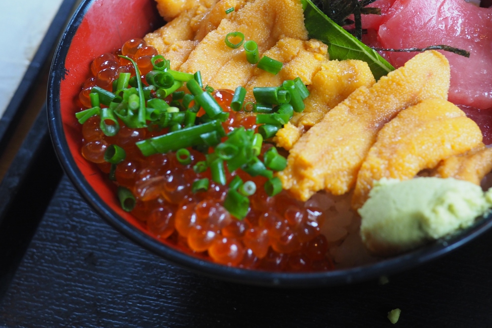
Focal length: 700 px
Q1. How far from the camera would you say the chopped green onion located at 175,139 is? (in centimeters) No need to be exact. Digits only.
A1. 19

Q2. Check the length of the chopped green onion located at 175,139. (in centimeters) No need to be exact. Digits only.
A2. 2

Q3. Which is the far one, the bowl's black rim located at 322,275 or the green shiso leaf?
A3. green shiso leaf

Q4. I need the length of the salmon roe located at 202,210. (in centimeters) No need to be exact. Digits only.
A4. 8

Q5. Could you estimate how far the salmon roe located at 202,210 is from the camera? (in centimeters) No need to be exact. Digits only.
A5. 18

